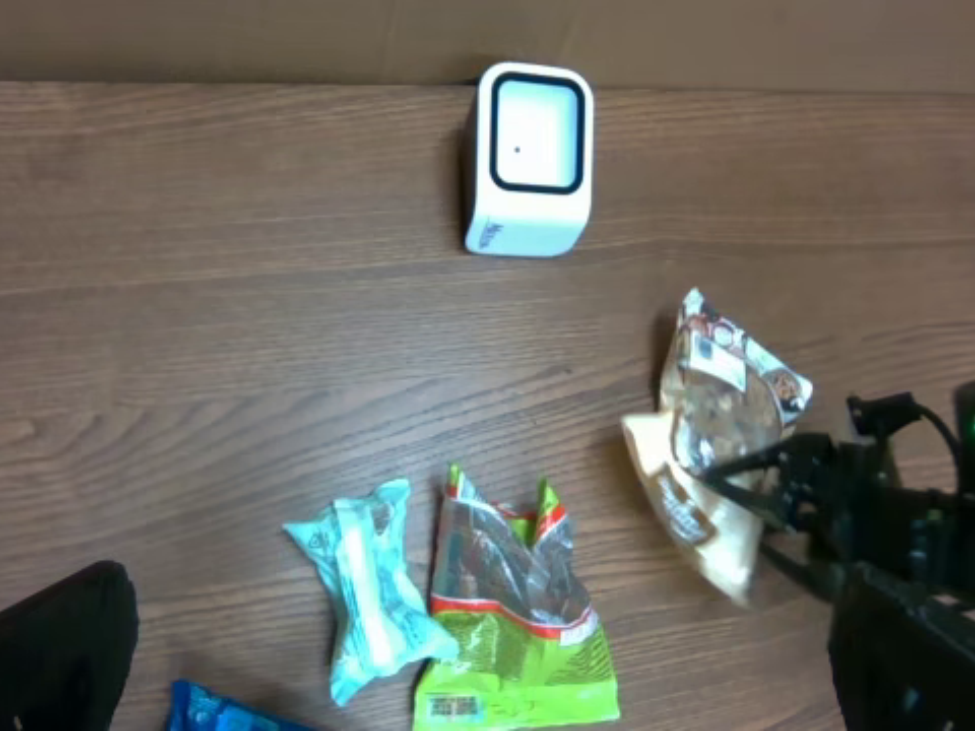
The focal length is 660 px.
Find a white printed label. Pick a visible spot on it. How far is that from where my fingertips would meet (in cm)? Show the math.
Where the fingertips would meet: pixel (468, 600), depth ≈ 9.5 cm
White printed label: pixel (711, 358), depth ≈ 51.3 cm
Forward = object depth - fingertip depth = 51.3 - 9.5 = 41.8 cm
Right of the fingertips ≈ 18.5 cm
Down from the fingertips ≈ -4.0 cm
Total distance = √(forward² + right² + down²) = √(41.8² + 18.5² + (-4.0)²) = 45.9 cm
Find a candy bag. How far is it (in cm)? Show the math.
Pixel: (393, 636)
Edge pixels: (342, 500), (394, 671)
Apparent span = √((394 - 342)² + (671 - 500)²) = 179 px
True span ≈ 10.9 cm
Depth = focal length · true span / apparent span = 660 · 10.9 / 179 = 40.2 cm
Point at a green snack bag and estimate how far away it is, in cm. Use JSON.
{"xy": [527, 677], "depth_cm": 42.8}
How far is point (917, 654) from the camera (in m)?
0.075
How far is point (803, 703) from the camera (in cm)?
49.7
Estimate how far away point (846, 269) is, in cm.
62.3
